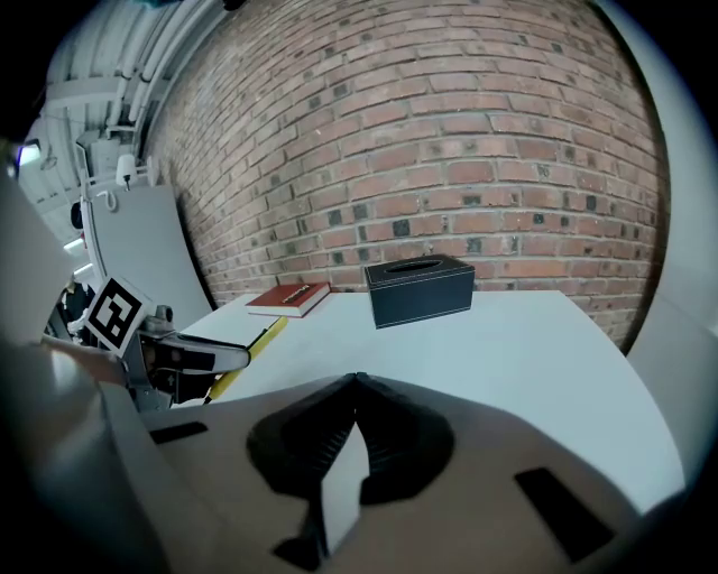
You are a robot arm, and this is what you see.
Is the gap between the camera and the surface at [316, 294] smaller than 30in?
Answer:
yes
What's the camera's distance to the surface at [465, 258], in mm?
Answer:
About 376mm from the camera.
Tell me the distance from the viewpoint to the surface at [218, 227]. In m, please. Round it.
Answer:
About 0.63m from the camera.
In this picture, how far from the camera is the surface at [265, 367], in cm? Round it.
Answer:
28cm from the camera.
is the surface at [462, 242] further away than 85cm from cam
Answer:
no
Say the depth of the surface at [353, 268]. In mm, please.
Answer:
The surface at [353, 268] sits about 493mm away.
